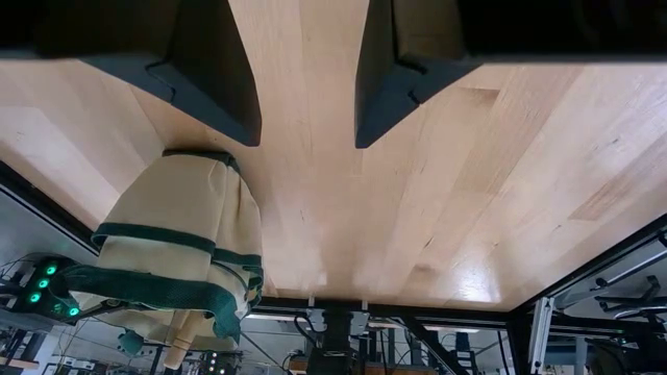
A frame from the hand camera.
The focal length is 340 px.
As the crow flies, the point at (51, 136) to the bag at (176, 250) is 7.7 inches.
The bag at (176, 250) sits 9.8 inches from the camera.
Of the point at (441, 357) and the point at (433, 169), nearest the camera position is the point at (433, 169).
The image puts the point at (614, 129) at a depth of 10.6 inches.
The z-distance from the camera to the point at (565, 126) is 10.6 inches.
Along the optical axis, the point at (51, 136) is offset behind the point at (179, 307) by 3.4 inches.
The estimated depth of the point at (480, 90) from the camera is 9.7 inches.
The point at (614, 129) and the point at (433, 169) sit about 5.6 inches from each other.
